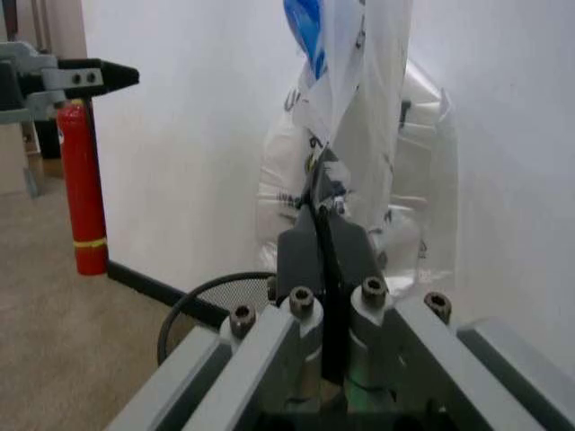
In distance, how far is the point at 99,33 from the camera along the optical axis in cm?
80.4

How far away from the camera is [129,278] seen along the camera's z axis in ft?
3.054

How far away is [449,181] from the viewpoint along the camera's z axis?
47.3 cm

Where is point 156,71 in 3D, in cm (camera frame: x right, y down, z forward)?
(-32.6, -27.7, 73.7)

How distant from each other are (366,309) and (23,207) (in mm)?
2012

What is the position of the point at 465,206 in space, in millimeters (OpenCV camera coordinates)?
(306, -13, 489)

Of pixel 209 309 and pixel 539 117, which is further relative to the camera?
pixel 209 309

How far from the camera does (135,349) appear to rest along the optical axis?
716 mm

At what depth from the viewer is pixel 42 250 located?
1.125m

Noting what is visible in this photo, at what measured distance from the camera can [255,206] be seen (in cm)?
67.5

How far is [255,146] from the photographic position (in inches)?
25.54

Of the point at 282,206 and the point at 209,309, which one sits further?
the point at 209,309

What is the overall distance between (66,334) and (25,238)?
2.346ft

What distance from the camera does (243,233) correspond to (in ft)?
2.304

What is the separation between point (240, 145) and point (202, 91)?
13.7cm

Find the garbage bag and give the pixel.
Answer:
(359, 73)

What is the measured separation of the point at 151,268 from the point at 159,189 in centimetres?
19.4

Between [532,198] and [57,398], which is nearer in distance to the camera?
[532,198]
